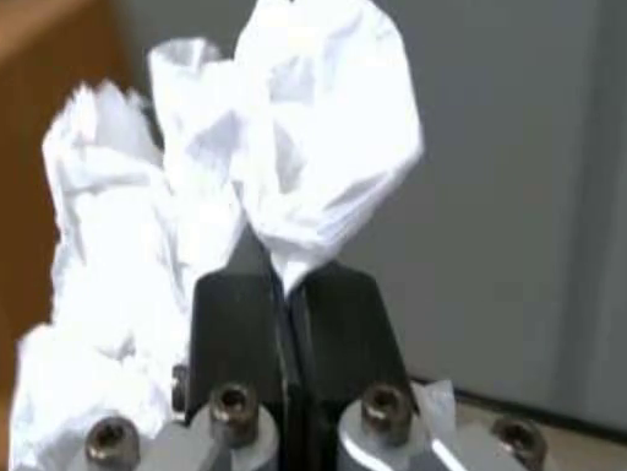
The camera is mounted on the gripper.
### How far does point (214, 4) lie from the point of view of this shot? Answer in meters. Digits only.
0.717

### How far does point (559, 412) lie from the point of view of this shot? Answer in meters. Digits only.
0.778

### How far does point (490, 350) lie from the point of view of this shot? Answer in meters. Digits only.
0.778

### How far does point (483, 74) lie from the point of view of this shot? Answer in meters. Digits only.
0.644

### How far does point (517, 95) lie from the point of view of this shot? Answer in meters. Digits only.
0.641

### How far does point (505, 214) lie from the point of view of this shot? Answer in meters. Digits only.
0.698

